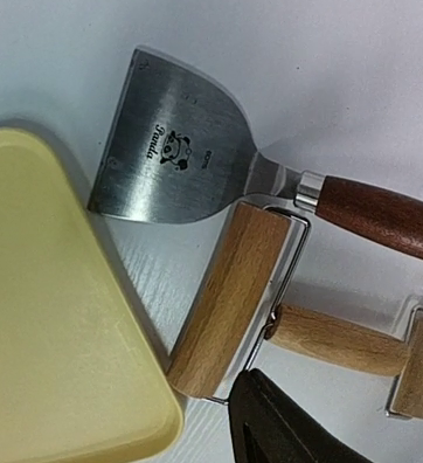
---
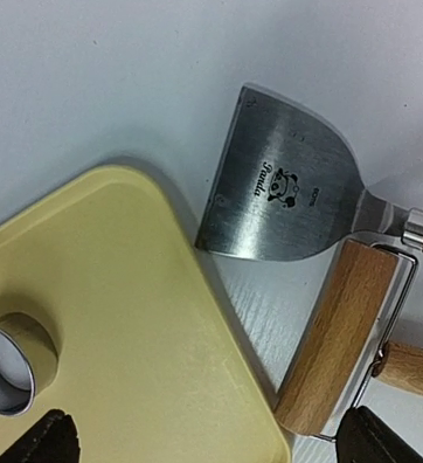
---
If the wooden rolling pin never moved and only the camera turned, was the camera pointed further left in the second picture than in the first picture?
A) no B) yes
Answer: B
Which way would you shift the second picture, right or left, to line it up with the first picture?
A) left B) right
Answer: A
